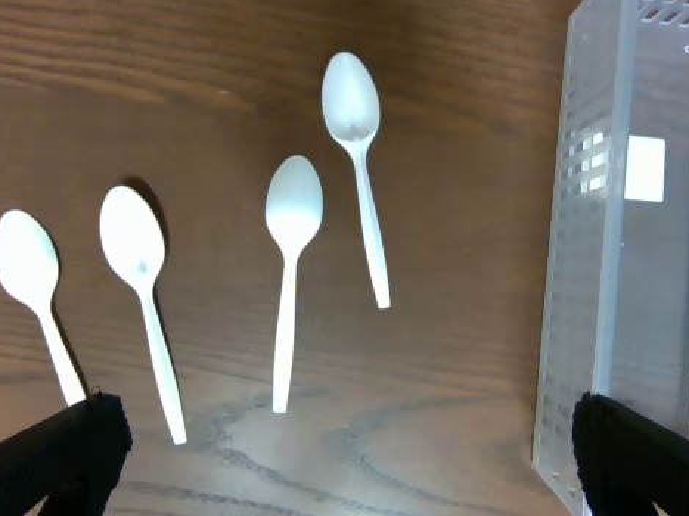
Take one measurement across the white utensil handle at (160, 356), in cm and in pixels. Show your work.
True span ≈ 9.9 cm
Edges: (146, 294), (180, 443)
Span in pixels = √((180 − 146)² + (443 − 294)²) = 153 px
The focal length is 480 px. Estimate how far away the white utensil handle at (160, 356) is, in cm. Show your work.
Distance from the camera = focal length × true span / span in pixels = 480 × 9.9 / 153 = 31.1 cm
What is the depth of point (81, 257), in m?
0.310
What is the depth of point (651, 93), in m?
0.337
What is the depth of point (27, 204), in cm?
30.9
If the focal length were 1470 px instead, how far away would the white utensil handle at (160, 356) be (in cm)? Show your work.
Distance from the camera = focal length × true span / span in pixels = 1470 × 9.9 / 153 = 95.1 cm
